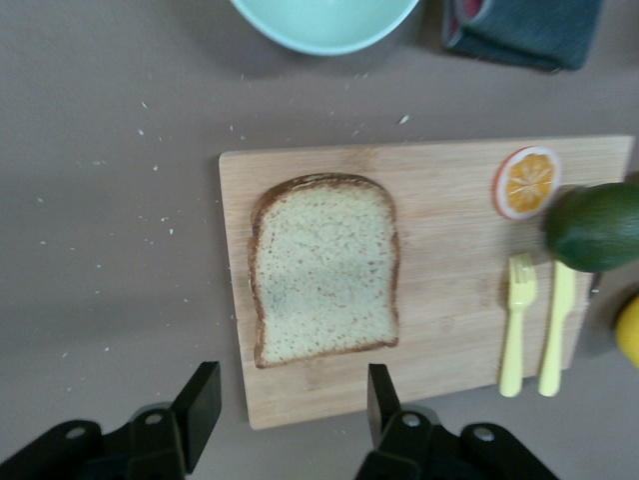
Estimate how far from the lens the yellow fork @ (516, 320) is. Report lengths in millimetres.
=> 350 millimetres.
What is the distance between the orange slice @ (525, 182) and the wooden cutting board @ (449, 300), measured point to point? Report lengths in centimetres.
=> 11.3 centimetres.
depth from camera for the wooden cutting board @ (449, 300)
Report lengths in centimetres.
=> 33.2 centimetres.
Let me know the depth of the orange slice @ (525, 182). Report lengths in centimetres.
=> 29.9 centimetres.
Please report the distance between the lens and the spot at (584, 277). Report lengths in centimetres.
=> 35.7 centimetres.
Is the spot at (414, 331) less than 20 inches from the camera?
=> Yes.
